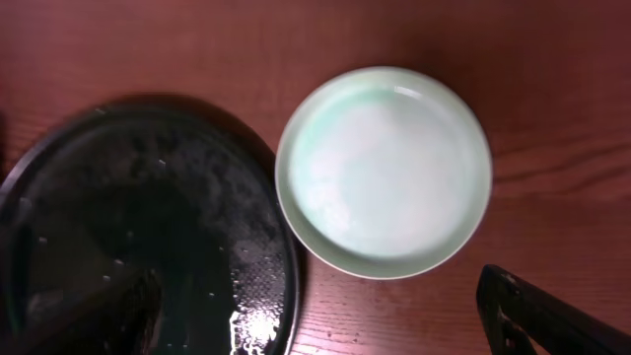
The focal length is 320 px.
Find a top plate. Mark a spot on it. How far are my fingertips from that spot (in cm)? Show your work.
Where the fingertips would meet: at (311, 293), depth: about 9.5 cm
Top plate: at (385, 157), depth: about 30.3 cm
Forward = object depth - fingertip depth = 30.3 - 9.5 = 20.8 cm
Right of the fingertips: about 6.9 cm
Down from the fingertips: about -5.3 cm
Straight-line distance = sqrt(forward^2 + right^2 + down^2) = sqrt(20.8^2 + 6.9^2 + (-5.3)^2) = 22.5 cm
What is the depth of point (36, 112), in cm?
37.6
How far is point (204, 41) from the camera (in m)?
0.35
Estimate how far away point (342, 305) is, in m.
0.31
